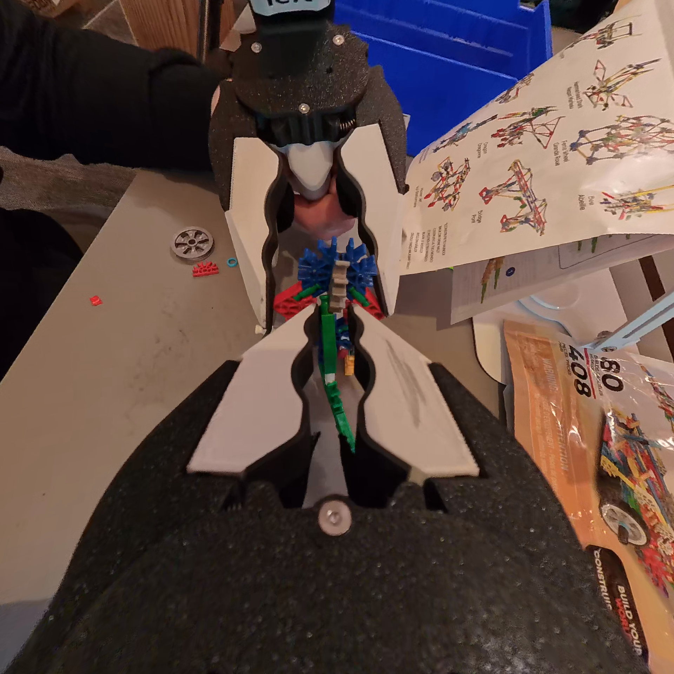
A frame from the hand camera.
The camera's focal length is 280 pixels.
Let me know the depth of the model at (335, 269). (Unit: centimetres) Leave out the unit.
13.6
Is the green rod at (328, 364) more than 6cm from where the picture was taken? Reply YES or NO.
YES.
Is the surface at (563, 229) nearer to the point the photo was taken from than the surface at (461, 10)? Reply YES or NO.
YES.
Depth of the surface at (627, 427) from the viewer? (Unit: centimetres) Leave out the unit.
24.5
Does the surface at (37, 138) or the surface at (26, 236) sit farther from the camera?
surface at (26, 236)
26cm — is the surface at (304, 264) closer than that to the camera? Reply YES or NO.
YES.
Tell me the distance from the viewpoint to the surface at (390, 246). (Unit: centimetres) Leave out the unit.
14.6
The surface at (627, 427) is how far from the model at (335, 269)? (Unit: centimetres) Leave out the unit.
29.7
